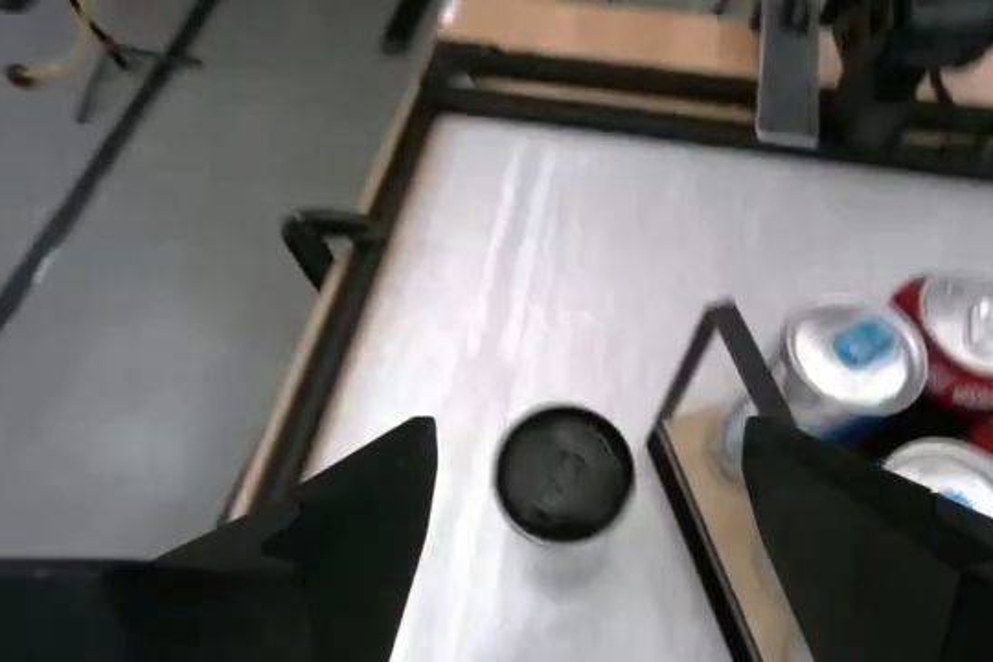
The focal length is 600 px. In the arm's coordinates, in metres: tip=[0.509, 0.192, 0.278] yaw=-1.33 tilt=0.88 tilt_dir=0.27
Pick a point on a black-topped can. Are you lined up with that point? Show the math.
Black-topped can: at (565, 480)
Going straight down, the gripper lands at: (568, 605)
Error right in the image: about -0.003 m
Error up in the image: about 0.027 m
Image right, in the arm's axes = (cos(yaw), sin(yaw)) = (cos(-1.33), sin(-1.33)) = (0.238, -0.971)
Image up, in the arm's axes = (-sin(yaw), cos(yaw)) = (0.971, 0.238)
Move = error right * image right + error up * image up = -0.003 * (0.238, -0.971) + 0.027 * (0.971, 0.238) = (0.026, 0.009) m
Target = tip + move = (0.509, 0.192) + (0.026, 0.009) = (0.535, 0.201) m
Length of the move = sqrt(0.026^2 + 0.009^2) = 0.028 m
Lined up (within 0.02 m)? 0.028 >= 0.02, so no
